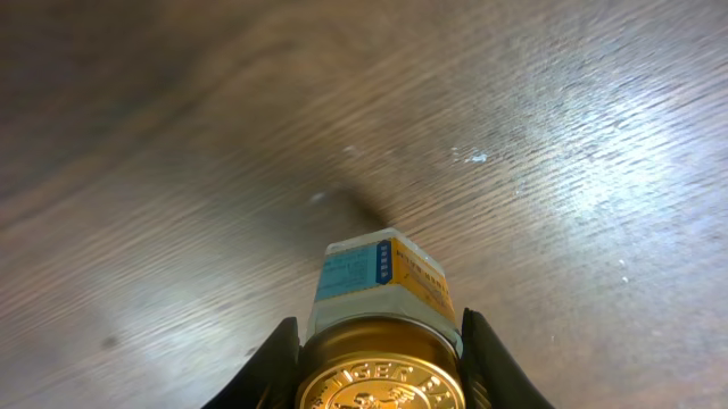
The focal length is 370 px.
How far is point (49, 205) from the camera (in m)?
0.14
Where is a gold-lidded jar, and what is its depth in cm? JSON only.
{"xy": [378, 359], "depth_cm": 7.3}
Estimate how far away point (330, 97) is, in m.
0.12
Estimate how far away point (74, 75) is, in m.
0.11
